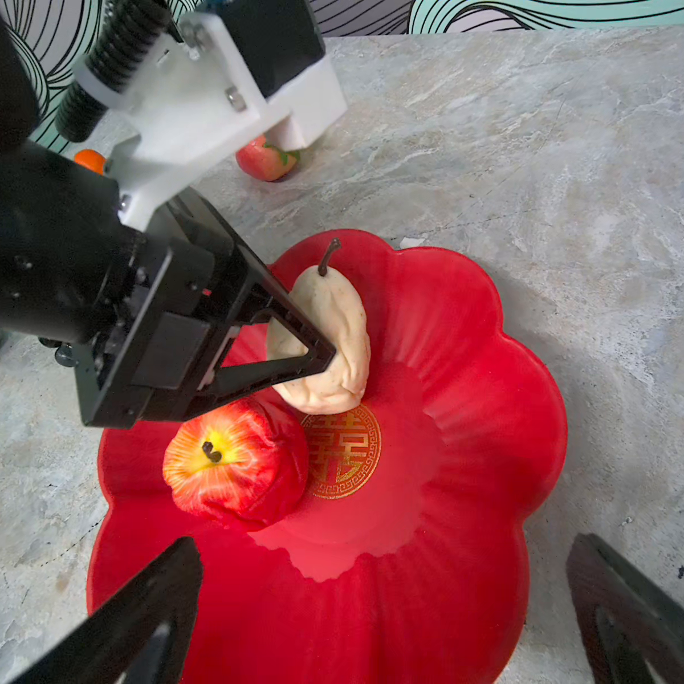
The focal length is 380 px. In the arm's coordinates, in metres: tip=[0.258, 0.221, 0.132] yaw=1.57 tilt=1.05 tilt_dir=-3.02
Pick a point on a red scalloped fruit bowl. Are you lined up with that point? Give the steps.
Red scalloped fruit bowl: pixel (381, 587)
Where the gripper would land if lowered straight down: (426, 579)
Offset right in the image ≈ -0.024 m
Offset up in the image ≈ -0.003 m
Image right, in the arm's axes = (cos(yaw), sin(yaw)) = (cos(1.57), sin(1.57)) = (0.001, 1.000)
Image up, in the arm's axes = (-sin(yaw), cos(yaw)) = (-1.000, 0.001)
Move = offset right * image right + offset up * image up = -0.024 * (0.001, 1.000) + (-0.003) * (-1.000, 0.001) = (0.003, -0.024) m
Target = tip + move = (0.258, 0.221) + (0.003, -0.024) = (0.261, 0.197) m
Length of the move = sqrt(0.003^2 + (-0.024)^2) = 0.024 m
Lined up (within 0.02 m)? 0.024 >= 0.02, so no
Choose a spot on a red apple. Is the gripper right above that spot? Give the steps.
Red apple: pixel (236, 454)
Where the gripper would land if lowered straight down: (426, 579)
Offset right in the image ≈ -0.086 m
Offset up in the image ≈ 0.048 m
Image right, in the arm's axes = (cos(yaw), sin(yaw)) = (cos(1.57), sin(1.57)) = (0.001, 1.000)
Image up, in the arm's axes = (-sin(yaw), cos(yaw)) = (-1.000, 0.001)
Move = offset right * image right + offset up * image up = -0.086 * (0.001, 1.000) + 0.048 * (-1.000, 0.001) = (-0.048, -0.086) m
Target = tip + move = (0.258, 0.221) + (-0.048, -0.086) = (0.210, 0.135) m
Length of the move = sqrt((-0.048)^2 + (-0.086)^2) = 0.098 m
Lined up (within 0.02 m)? 0.098 >= 0.02, so no
